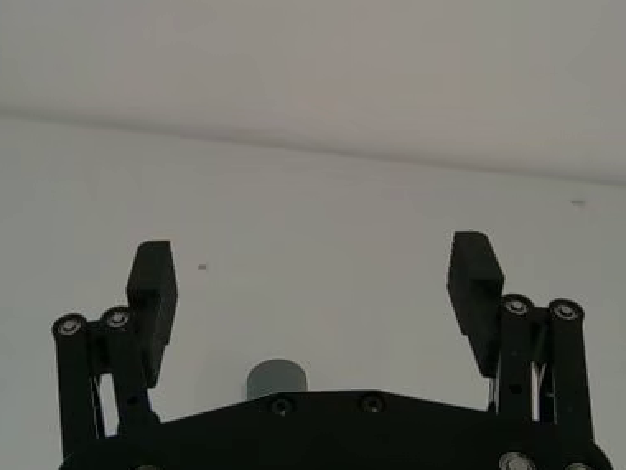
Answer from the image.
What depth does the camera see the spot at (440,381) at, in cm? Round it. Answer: 32 centimetres.
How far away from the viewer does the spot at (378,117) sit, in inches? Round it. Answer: 19 inches.
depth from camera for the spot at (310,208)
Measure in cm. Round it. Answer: 42 centimetres.
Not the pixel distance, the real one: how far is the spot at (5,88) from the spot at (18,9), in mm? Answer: 71 millimetres.
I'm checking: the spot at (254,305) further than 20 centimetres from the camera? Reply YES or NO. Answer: YES.
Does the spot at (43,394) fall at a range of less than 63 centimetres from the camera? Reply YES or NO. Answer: YES.
